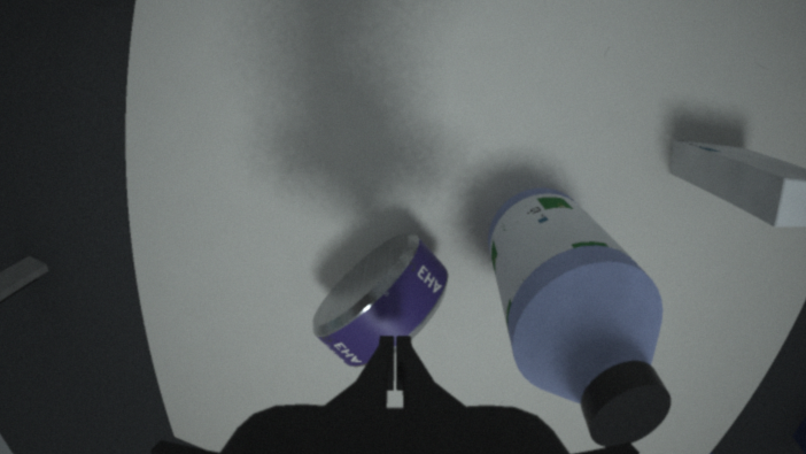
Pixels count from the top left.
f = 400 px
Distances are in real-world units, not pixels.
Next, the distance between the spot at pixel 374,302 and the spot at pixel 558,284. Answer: 9.0 centimeters
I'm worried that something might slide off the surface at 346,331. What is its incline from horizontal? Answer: 8°
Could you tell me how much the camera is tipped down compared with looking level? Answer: 69°
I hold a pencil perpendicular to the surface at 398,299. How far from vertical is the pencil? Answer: 36°
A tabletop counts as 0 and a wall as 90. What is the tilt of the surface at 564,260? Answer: 90°
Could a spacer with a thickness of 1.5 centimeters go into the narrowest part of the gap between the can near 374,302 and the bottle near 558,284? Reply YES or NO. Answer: YES
